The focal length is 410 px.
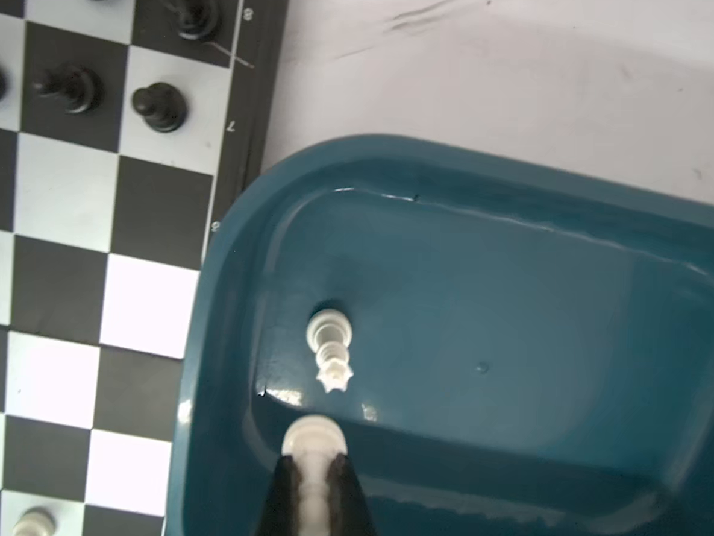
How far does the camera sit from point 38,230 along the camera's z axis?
13.9cm

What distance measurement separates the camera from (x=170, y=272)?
15.0 centimetres

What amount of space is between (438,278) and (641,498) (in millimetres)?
154

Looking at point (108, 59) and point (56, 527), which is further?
point (56, 527)

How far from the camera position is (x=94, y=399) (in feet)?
0.520

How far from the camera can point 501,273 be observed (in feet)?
0.614

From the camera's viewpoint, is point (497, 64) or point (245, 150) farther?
point (497, 64)

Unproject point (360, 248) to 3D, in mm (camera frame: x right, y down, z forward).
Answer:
(0, -8, 175)

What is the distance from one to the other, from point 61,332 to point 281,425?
0.101 m

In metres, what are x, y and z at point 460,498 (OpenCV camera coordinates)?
(0.049, 0.106, 0.212)

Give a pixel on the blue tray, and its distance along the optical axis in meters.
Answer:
(497,167), 0.110 meters

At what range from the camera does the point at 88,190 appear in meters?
0.138

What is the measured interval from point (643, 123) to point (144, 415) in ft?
0.784

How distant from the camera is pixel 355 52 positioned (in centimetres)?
15.9

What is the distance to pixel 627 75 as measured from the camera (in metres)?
0.177

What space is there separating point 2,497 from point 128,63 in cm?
18.1

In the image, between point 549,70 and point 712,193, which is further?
point 712,193

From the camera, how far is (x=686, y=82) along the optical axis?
0.181 meters
